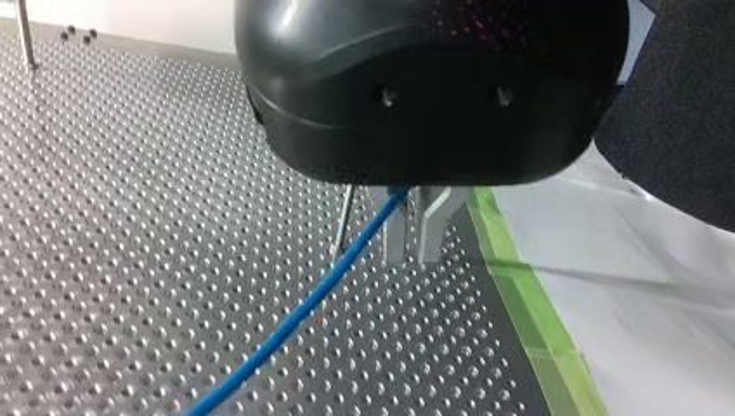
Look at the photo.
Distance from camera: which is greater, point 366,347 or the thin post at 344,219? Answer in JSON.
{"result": "thin post at 344,219"}
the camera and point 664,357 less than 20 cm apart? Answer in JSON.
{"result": false}
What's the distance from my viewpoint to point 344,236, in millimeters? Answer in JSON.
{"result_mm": 503}
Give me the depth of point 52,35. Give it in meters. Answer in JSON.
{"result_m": 0.760}
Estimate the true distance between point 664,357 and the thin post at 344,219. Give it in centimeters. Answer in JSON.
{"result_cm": 32.2}
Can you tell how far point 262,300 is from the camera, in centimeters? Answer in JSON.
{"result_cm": 43.3}
